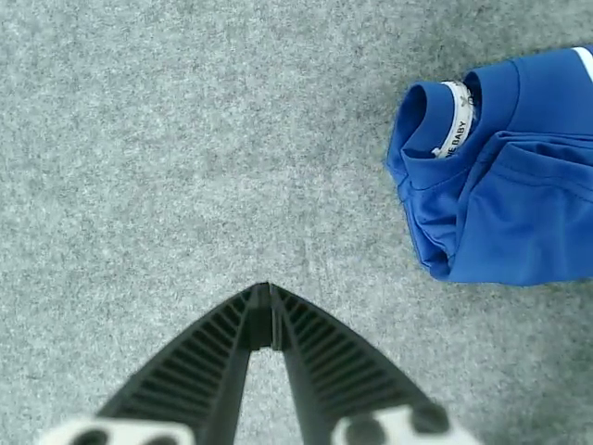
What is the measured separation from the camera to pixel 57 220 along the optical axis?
290 millimetres

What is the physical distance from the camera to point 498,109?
22.3 centimetres

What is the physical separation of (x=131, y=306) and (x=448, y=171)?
0.221m

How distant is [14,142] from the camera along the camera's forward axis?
0.291 m

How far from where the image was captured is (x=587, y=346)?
240 millimetres

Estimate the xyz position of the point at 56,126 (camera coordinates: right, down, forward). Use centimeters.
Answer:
(-16.2, -6.6, 28.5)

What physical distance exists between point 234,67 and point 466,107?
0.139m

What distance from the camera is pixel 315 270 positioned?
0.862 ft

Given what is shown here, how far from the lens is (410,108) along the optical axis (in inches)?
9.22

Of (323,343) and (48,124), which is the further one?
(48,124)

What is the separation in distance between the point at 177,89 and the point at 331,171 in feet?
0.369

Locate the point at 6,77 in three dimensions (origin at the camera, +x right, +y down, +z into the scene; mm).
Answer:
(-199, -101, 288)

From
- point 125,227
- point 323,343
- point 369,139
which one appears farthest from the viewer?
point 125,227

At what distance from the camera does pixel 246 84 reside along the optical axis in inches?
10.31

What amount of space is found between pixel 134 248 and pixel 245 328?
0.196 m

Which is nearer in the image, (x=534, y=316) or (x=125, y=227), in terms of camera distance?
(x=534, y=316)

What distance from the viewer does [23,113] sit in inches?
11.35
